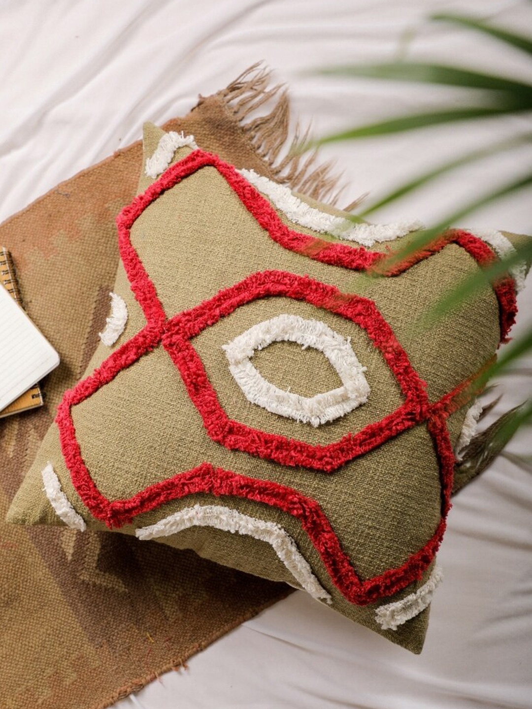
In camera coordinates, the square cushion has a depth of 0.863 m.
Relative to the camera, point (428, 39) sits at a depth of 1.140 m.
The distance of point (430, 398) from the square cushion located at (274, 391) is about 0.154 m.
The segment joining point (151, 175) and point (428, 39) has a length of 0.425 m.
From where the picture was taken, point (430, 398) is about 0.872 m away.
Point (233, 197) appears at a camera distance of 0.934 m.
